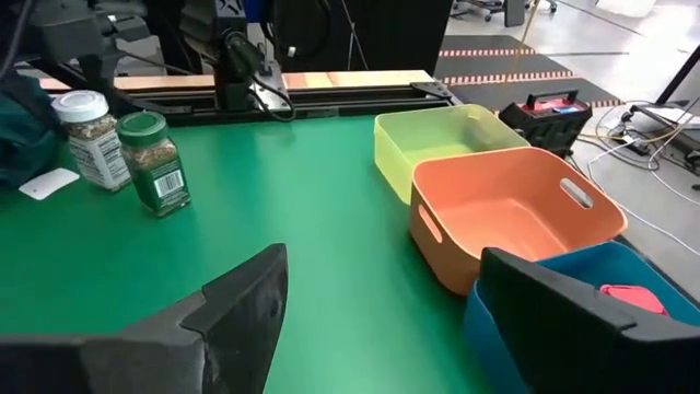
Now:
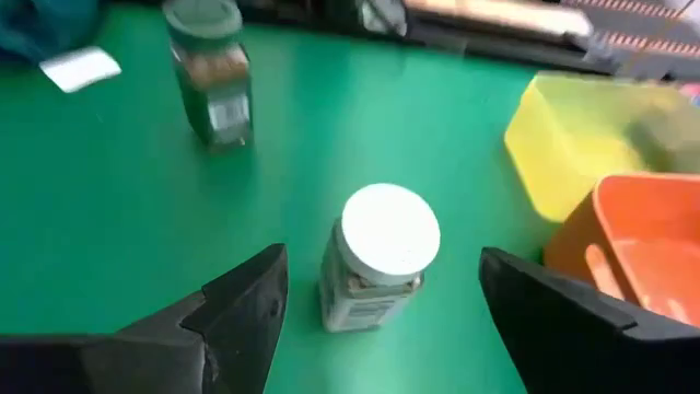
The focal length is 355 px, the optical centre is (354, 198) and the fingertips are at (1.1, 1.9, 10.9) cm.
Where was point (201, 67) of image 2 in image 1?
[144, 155]
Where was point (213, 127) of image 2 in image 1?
[159, 195]
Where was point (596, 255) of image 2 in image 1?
[429, 220]
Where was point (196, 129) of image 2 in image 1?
[145, 201]
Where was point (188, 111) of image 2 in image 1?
[138, 187]
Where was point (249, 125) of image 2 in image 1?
[185, 189]
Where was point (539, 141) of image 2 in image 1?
[390, 156]
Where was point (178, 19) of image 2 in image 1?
[124, 129]
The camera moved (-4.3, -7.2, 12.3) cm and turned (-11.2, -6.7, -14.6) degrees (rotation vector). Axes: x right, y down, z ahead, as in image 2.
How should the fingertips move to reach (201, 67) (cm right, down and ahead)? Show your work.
In image 1: (144, 155)
Lens distortion: small
Corrected for the turn = (144, 155) rotated by (11.2, 6.7, 14.6) degrees = (212, 40)
Parallax in y = 40 - 67 = -27 px
Pixels from centre = 40 - 198 = -158 px
Depth = (focal length * move down - pixels from centre * move ahead) / parallax = (355 * (-7.2) - (-158) * 12.3) / (-27) = (-2556 - (-1943.4)) / (-27) = -612.6 / (-27) = 22.7 cm
Right of the camera = (x - centre x) * depth / focal length = (201 - 354) * 22.7 / 355 = -9.8 cm
Down from the camera = (y - centre y) * depth / focal length = (67 - 198) * 22.7 / 355 = -8.4 cm
From the fingertips = (right, down, depth) - fingertips = (-9.8, -8.4, 22.7) - (1.1, 1.9, 10.9) = (-10.9, -10.3, 11.8) cm
Between the fingers? no
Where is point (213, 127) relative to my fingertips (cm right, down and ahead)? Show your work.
In image 1: (159, 195)
Lens distortion: small
Corrected for the turn = (159, 195) rotated by (11.2, 6.7, 14.6) degrees = (220, 84)
Parallax in y = 84 - 127 = -43 px
Pixels from centre = 84 - 198 = -114 px
Depth = (focal length * move down - pixels from centre * move ahead) / parallax = (355 * (-7.2) - (-114) * 12.3) / (-43) = (-2556 - (-1402.2)) / (-43) = -1153.8 / (-43) = 26.8 cm
Right of the camera = (x - centre x) * depth / focal length = (213 - 354) * 26.8 / 355 = -10.6 cm
Down from the camera = (y - centre y) * depth / focal length = (127 - 198) * 26.8 / 355 = -5.4 cm
From the fingertips = (right, down, depth) - fingertips = (-10.6, -5.4, 26.8) - (1.1, 1.9, 10.9) = (-11.7, -7.3, 15.9) cm
Between the fingers? no
